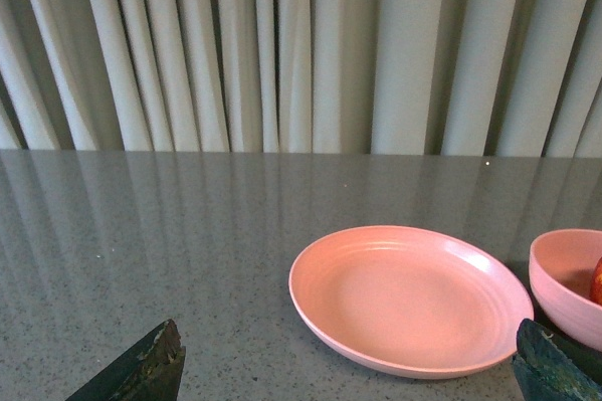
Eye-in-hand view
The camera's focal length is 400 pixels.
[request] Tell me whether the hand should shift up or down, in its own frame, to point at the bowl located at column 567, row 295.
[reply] down
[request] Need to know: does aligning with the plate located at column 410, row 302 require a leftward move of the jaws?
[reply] no
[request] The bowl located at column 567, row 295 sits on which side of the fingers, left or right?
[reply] right
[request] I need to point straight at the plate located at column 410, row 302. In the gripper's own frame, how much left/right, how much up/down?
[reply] 8.3 centimeters to the right and 15.1 centimeters down
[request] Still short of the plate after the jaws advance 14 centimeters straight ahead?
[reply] yes
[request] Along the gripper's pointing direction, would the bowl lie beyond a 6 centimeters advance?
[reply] yes
